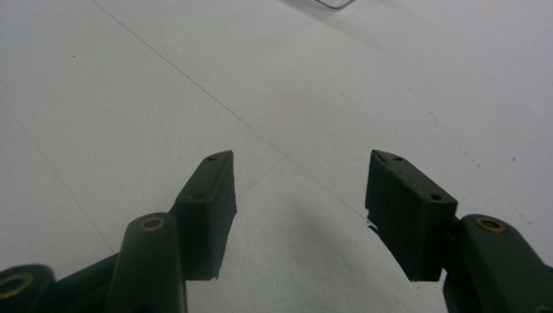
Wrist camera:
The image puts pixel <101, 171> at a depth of 0.151 m.
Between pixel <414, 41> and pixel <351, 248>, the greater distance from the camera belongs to pixel <414, 41>.
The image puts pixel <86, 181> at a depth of 0.147 m.
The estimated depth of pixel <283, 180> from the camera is 0.152 m.
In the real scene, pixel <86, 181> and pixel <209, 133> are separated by 0.068 m, point to point.
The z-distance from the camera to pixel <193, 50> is 0.204 m.
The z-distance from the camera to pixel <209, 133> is 0.166 m.
